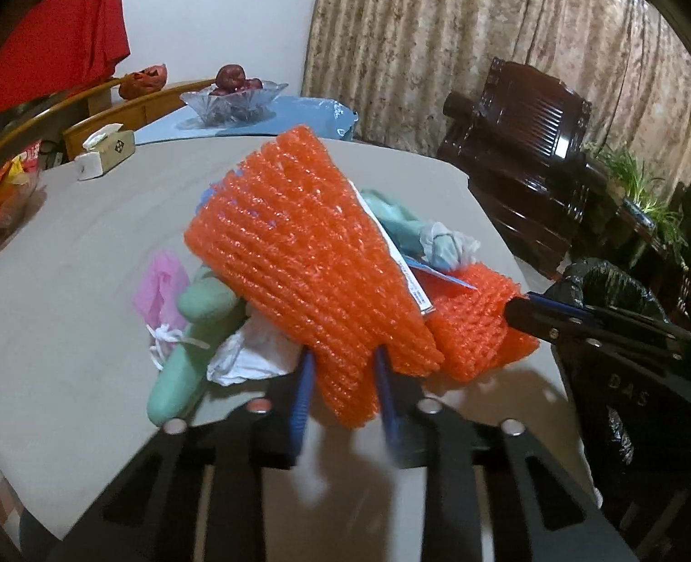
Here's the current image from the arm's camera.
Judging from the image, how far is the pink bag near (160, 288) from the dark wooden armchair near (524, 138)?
73.7 in.
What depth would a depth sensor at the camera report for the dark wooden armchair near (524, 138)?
50.6 in.
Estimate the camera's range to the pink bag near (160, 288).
5.4 in.
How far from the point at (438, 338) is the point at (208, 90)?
30.5 in.
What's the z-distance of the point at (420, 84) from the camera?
65.3 in.
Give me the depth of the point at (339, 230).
4.4 in.
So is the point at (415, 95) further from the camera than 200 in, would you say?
No.
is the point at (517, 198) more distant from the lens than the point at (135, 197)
Yes.
